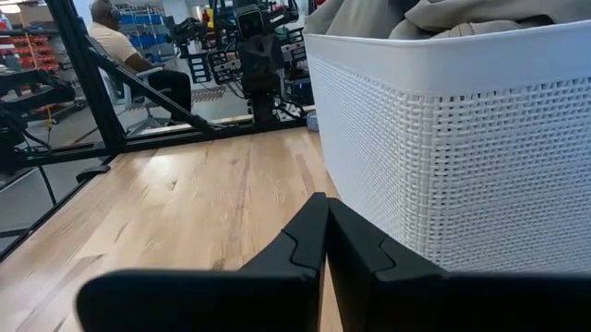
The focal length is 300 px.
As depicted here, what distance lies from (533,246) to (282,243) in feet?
0.664

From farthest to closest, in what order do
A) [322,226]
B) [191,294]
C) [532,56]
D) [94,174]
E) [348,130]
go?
[94,174]
[348,130]
[532,56]
[322,226]
[191,294]

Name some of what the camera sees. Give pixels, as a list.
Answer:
- person (116, 41)

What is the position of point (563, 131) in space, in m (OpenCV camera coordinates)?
(0.140, -0.019, 0.155)

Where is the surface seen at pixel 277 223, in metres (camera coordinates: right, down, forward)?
(-0.024, 0.074, 0.394)

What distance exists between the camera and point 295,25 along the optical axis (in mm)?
541

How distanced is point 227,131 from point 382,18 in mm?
531

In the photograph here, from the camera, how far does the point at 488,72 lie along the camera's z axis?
0.137 metres

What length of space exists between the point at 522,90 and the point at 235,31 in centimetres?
49.6

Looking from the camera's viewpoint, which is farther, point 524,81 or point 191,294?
point 524,81

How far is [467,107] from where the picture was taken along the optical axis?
5.68 inches

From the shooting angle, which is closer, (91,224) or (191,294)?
(191,294)

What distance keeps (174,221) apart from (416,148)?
0.365 metres

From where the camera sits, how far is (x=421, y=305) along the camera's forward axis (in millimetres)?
40

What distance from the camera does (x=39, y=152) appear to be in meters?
0.714

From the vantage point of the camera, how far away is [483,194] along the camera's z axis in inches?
6.70

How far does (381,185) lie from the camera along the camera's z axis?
0.224 meters

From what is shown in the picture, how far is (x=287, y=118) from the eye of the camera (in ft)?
2.399
